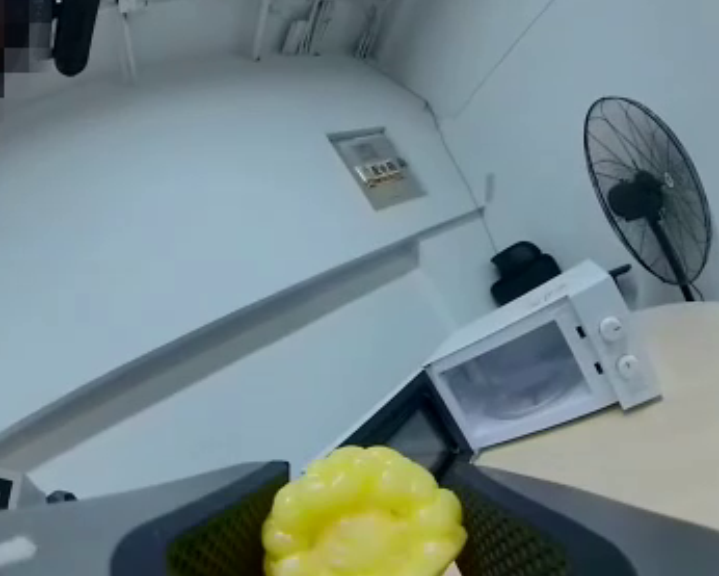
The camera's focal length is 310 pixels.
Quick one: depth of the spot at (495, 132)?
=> 1.80 meters
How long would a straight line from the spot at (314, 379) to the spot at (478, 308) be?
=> 1.01 meters
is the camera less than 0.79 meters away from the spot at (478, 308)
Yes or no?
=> No
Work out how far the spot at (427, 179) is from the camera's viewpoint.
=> 1.89 meters
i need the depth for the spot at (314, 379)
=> 1.35 meters
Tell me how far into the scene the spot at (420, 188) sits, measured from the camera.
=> 1.86 meters
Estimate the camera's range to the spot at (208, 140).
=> 1.44 meters
